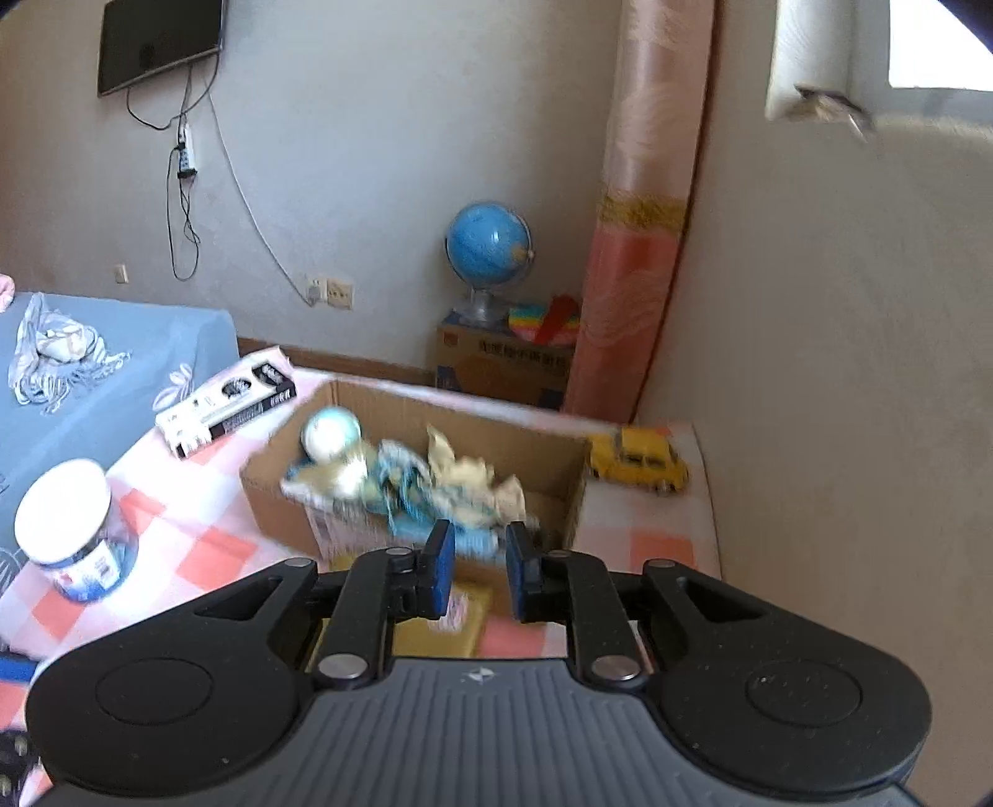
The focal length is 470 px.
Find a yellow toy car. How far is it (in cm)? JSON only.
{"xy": [640, 460], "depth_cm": 39.9}
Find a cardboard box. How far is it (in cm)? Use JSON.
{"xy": [280, 497], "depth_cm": 27.7}
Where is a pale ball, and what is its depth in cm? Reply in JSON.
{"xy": [331, 435], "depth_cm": 33.6}
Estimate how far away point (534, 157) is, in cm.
100.7
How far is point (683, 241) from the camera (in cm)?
70.1
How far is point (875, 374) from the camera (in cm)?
18.3
